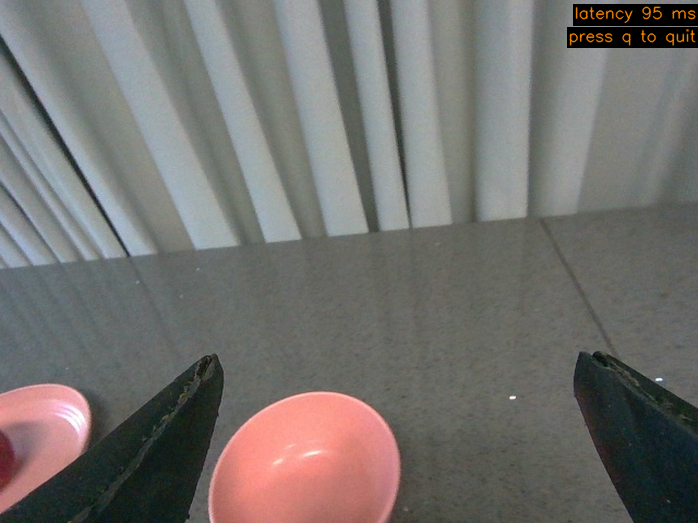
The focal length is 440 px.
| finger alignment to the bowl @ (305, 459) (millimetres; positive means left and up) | [+46, -255] |
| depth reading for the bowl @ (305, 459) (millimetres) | 367 |
